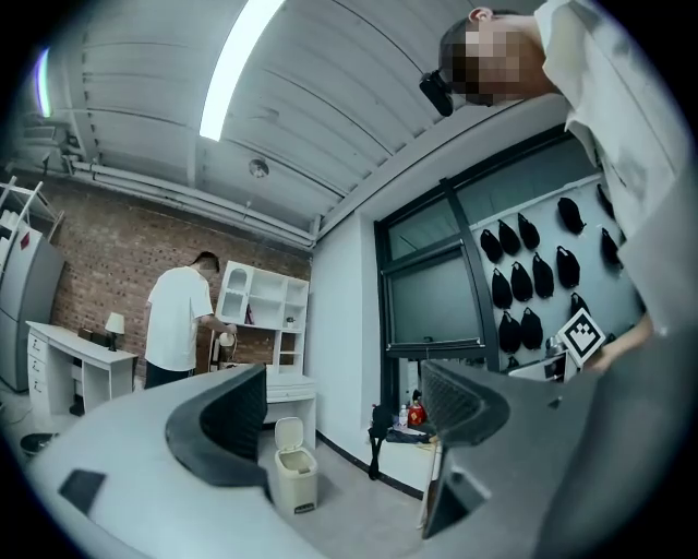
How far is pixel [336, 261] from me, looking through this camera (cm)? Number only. 204
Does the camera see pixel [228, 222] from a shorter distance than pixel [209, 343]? No.
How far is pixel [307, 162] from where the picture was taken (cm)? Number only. 154
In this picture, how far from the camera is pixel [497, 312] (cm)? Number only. 91
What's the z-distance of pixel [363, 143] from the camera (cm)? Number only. 134
